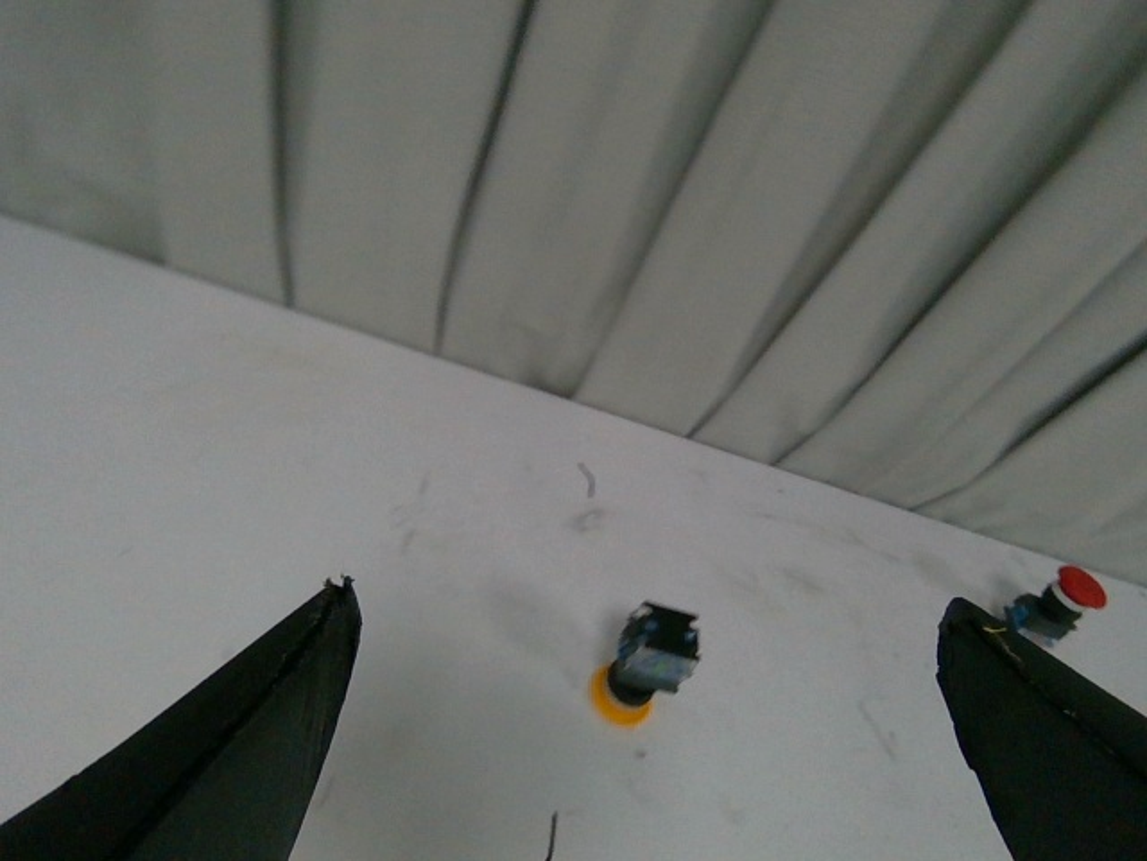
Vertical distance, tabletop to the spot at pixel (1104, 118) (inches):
13.3
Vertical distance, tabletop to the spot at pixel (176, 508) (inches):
0.0
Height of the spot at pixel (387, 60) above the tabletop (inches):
9.0
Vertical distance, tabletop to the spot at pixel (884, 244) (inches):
9.1
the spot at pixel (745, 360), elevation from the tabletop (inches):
4.2
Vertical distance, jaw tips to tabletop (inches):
11.5
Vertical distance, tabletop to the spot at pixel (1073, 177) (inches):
12.1
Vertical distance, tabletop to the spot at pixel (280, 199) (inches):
4.2
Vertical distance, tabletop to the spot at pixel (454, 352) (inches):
0.7
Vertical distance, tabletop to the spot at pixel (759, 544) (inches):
0.0
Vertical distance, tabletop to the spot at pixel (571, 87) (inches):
9.9
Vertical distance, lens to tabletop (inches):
14.5
